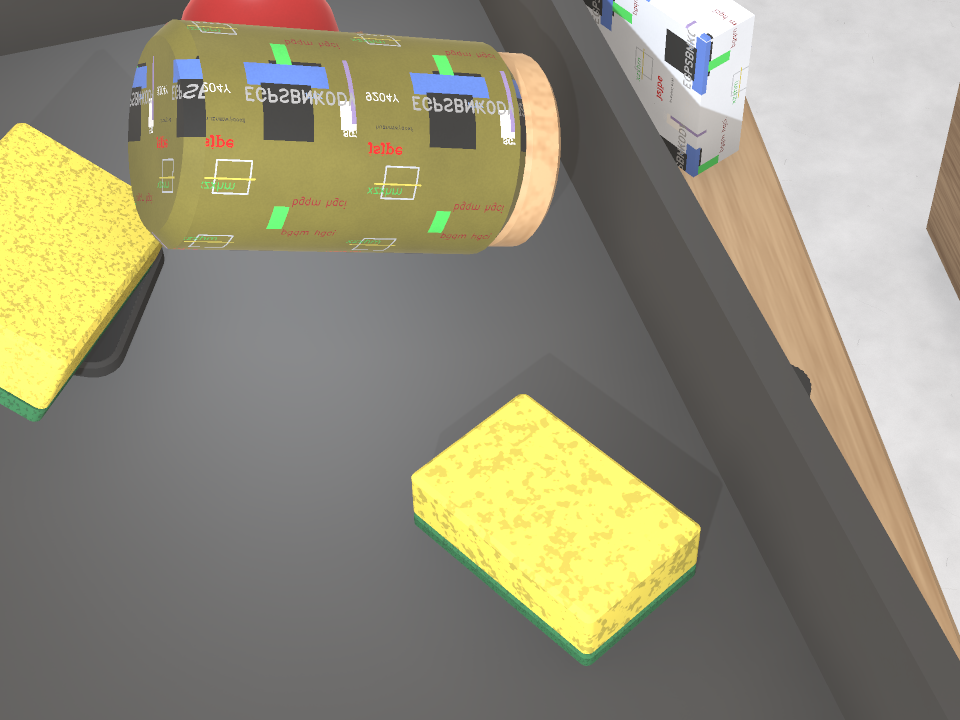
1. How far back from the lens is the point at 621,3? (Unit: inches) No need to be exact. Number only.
30
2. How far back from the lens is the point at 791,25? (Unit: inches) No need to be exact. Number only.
72
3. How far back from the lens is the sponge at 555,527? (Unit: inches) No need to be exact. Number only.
24
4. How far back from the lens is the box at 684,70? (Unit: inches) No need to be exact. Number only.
29
